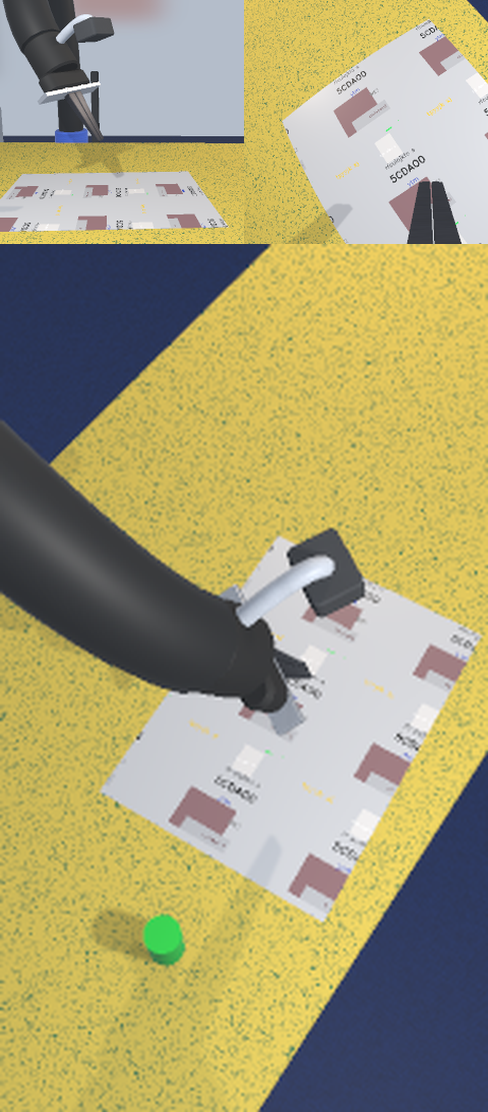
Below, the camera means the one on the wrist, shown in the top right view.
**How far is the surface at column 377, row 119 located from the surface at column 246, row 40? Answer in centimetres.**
26.9 centimetres.

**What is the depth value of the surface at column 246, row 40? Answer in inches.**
13.5 inches.

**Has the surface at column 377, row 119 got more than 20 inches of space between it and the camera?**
No.

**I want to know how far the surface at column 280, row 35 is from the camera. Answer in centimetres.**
31.6 centimetres.

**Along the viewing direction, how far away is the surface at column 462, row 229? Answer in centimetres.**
18.6 centimetres.

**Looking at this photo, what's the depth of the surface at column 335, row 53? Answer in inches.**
10.8 inches.

